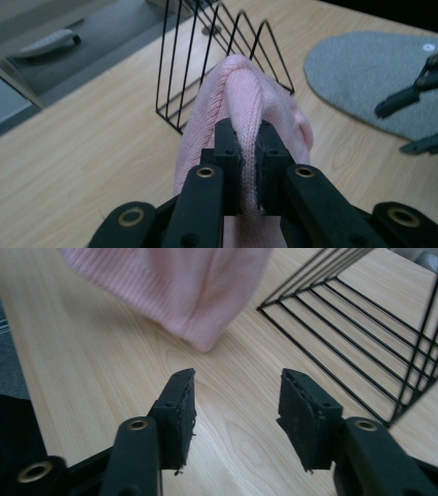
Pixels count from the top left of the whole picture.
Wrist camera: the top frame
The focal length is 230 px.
Tell me how far into the scene pixel (x=133, y=28) sits, measured from the camera.
168cm
Estimate the true distance between the pink hat at (x=243, y=93) and pixel (x=133, y=28).
184cm
Now determine: the pink hat at (x=243, y=93) or pixel (x=391, y=119), which is farther from the camera?
pixel (x=391, y=119)
How far away from the viewer does pixel (x=196, y=72) sit?
45cm
